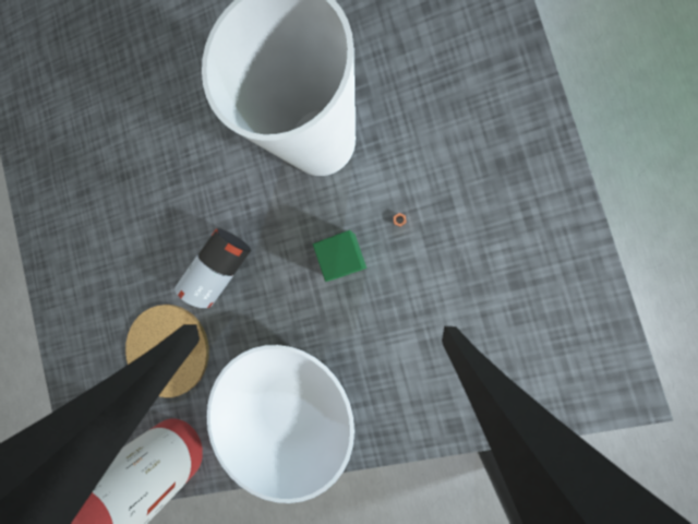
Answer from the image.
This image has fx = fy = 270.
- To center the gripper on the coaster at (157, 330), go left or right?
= left
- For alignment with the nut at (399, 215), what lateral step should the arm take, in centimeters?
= right 5
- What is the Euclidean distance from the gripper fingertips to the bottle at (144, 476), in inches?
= 8
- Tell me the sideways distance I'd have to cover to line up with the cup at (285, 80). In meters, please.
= left 0.03
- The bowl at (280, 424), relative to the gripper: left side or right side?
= left
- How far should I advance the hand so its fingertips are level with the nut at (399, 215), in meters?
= 0.12
